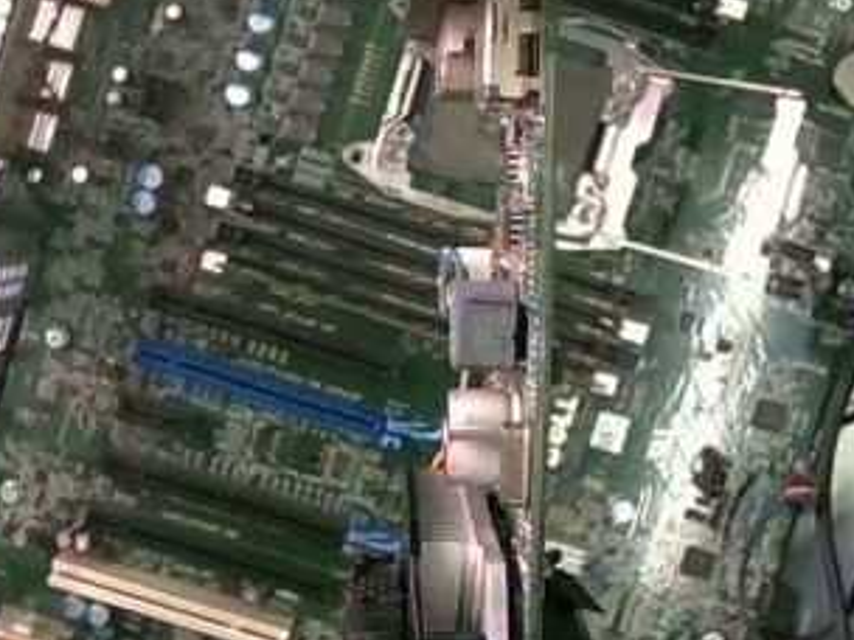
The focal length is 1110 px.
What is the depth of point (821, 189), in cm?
38.9
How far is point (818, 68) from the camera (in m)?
0.388
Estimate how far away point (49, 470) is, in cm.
39.5
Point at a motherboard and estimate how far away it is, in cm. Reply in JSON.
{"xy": [262, 186], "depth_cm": 38.0}
